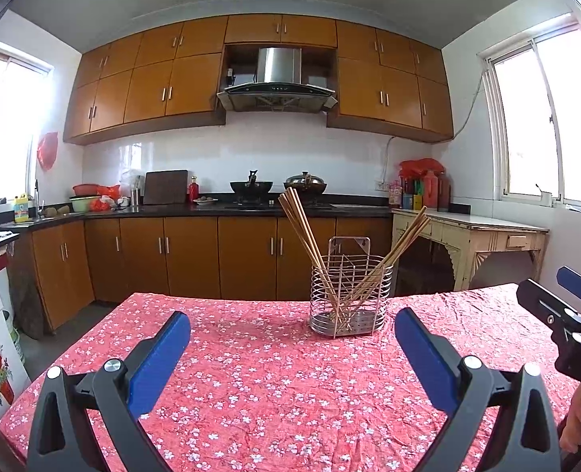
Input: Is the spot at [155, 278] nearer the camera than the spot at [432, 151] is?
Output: yes
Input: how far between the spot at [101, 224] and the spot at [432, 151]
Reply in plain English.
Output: Looks like 3.00 m.
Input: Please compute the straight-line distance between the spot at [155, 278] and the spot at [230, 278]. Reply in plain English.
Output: Around 0.55 m.
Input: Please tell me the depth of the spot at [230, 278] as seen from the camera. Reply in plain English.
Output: 1.57 m, roughly.
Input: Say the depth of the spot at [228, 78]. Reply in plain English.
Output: 1.77 m or so.
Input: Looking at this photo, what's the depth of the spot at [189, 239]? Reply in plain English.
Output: It's roughly 1.50 m from the lens.
